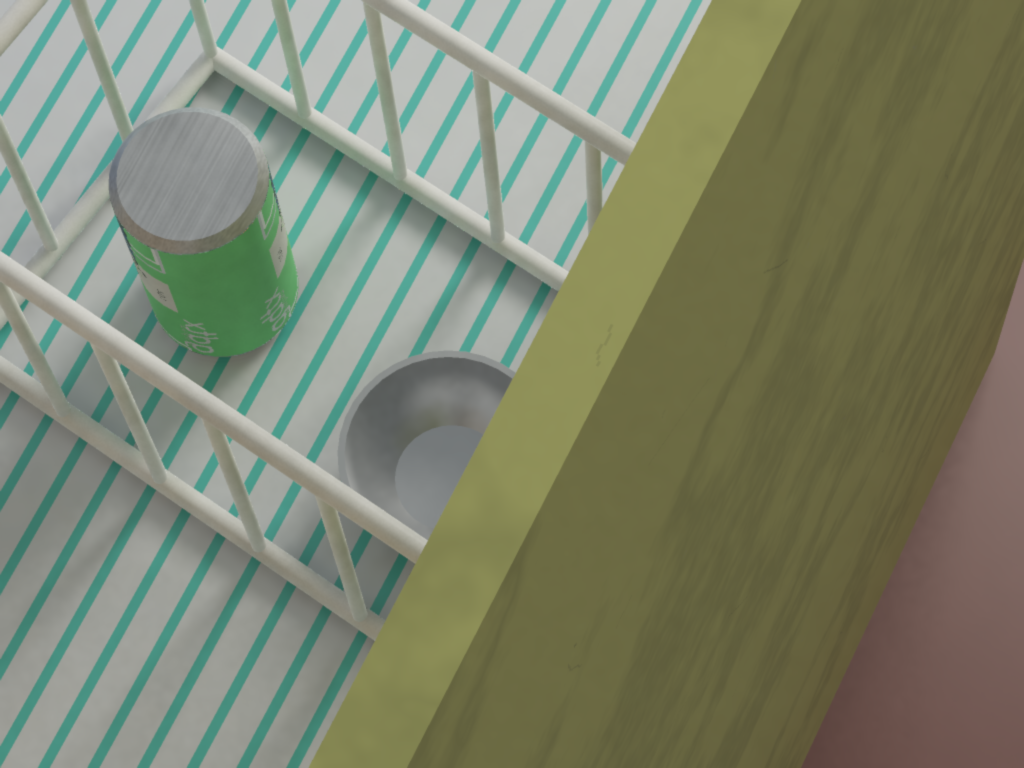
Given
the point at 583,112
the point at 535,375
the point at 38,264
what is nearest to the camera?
the point at 535,375

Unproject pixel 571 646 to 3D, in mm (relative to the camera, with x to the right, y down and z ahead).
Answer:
(17, 73, 825)

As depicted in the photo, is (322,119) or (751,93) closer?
(751,93)

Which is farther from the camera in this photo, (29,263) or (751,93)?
(29,263)

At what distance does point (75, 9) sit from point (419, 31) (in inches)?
5.97

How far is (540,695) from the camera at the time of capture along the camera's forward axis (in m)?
0.809

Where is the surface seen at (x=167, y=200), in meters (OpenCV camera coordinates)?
(-0.140, -0.075, 1.203)

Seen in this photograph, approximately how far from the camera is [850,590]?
1.857 meters

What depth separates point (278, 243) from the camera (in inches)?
49.18

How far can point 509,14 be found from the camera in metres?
1.365

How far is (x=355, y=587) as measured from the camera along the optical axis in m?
1.209

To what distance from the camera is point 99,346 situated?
1.116m

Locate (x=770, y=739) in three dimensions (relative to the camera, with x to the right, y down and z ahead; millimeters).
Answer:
(152, 209, 1743)

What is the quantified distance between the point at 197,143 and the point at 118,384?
0.366 feet

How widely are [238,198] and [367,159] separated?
0.453 feet

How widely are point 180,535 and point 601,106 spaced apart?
0.898 ft

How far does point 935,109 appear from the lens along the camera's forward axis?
113.1cm

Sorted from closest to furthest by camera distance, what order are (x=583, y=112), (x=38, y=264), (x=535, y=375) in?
(x=535, y=375) → (x=583, y=112) → (x=38, y=264)

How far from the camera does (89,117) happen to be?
53.32 inches

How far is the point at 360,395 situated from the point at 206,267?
0.305ft

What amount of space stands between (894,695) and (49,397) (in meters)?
1.065

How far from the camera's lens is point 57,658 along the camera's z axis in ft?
4.142
